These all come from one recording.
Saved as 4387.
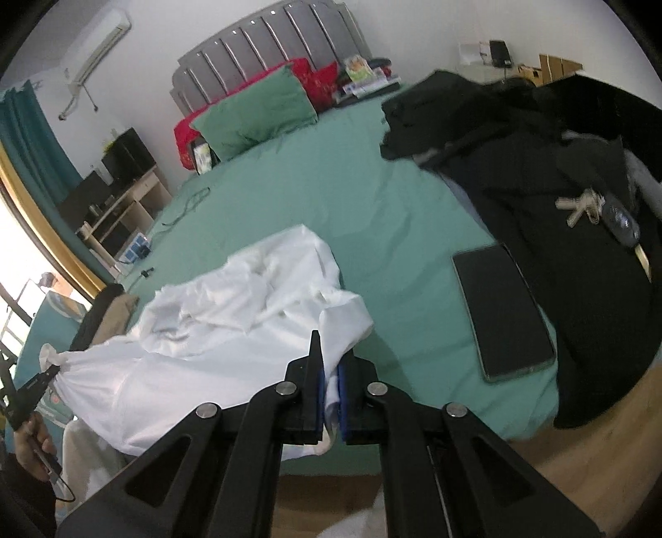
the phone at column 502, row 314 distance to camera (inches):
7.7
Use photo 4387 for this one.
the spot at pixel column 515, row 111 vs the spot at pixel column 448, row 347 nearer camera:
spot at pixel column 448, row 347
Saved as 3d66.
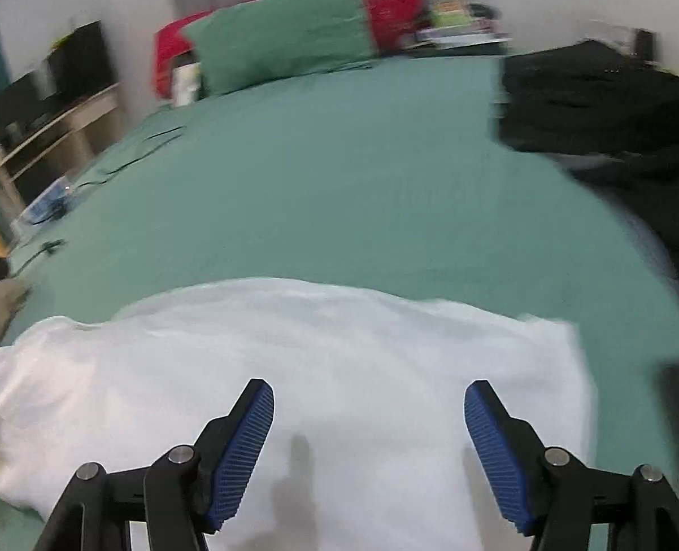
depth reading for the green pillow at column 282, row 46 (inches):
36.2
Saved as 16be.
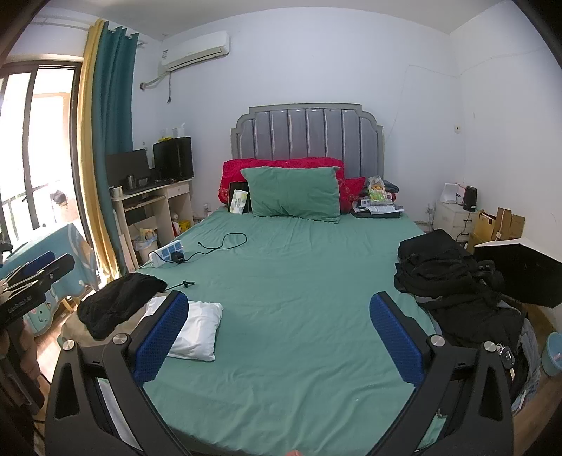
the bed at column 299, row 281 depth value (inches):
29.9
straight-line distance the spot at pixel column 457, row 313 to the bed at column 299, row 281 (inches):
21.4
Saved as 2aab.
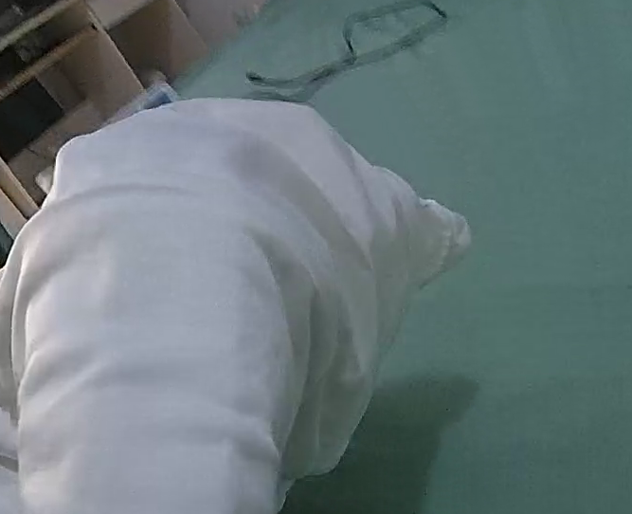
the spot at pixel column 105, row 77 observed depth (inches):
64.7
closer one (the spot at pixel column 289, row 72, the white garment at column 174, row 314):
white garment at column 174, row 314
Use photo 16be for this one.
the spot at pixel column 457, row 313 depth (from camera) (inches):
16.5
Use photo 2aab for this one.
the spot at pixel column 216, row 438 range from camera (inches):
3.1
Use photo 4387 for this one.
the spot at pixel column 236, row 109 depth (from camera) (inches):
40.2
